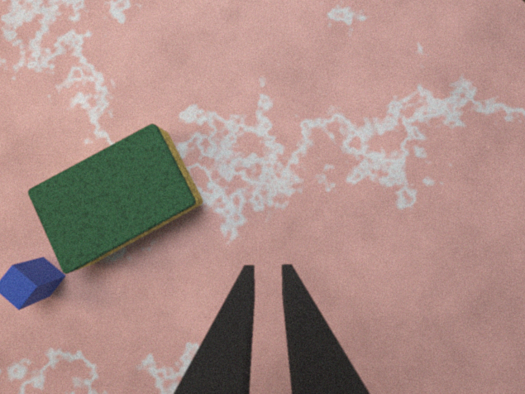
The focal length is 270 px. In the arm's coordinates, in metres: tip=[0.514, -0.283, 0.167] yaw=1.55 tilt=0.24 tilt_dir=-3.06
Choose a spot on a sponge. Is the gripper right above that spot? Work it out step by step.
Sponge: at (114, 198)
Spot straight below the gripper: (270, 239)
Error right in the image ≈ -0.111 m
Error up in the image ≈ 0.035 m
Image right, in the arm's axes = (cos(yaw), sin(yaw)) = (cos(1.55), sin(1.55)) = (0.021, 1.000)
Image up, in the arm's axes = (-sin(yaw), cos(yaw)) = (-1.000, 0.021)
Move = error right · image right + error up · image up = -0.111 · (0.021, 1.000) + 0.035 · (-1.000, 0.021) = (-0.037, -0.110) m
New position = tip + move = (0.514, -0.283) + (-0.037, -0.110) = (0.477, -0.393) m
Length of the move = √((-0.037)² + (-0.110)²) = 0.116 m
Lined up (within 0.02 m)? 0.116 ≥ 0.02, so no
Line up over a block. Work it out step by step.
Block: at (29, 282)
Spot straight below the gripper: (270, 239)
Error right in the image ≈ -0.170 m
Error up in the image ≈ -0.023 m
Image right, in the arm's axes = (cos(yaw), sin(yaw)) = (cos(1.55), sin(1.55)) = (0.021, 1.000)
Image up, in the arm's axes = (-sin(yaw), cos(yaw)) = (-1.000, 0.021)
Move = error right · image right + error up · image up = -0.170 · (0.021, 1.000) + (-0.023) · (-1.000, 0.021) = (0.019, -0.170) m
New position = tip + move = (0.514, -0.283) + (0.019, -0.170) = (0.533, -0.453) m
Length of the move = √(0.019² + (-0.170)²) = 0.171 m
Lined up to begin with (within 0.02 m)? 0.171 ≥ 0.02, so no
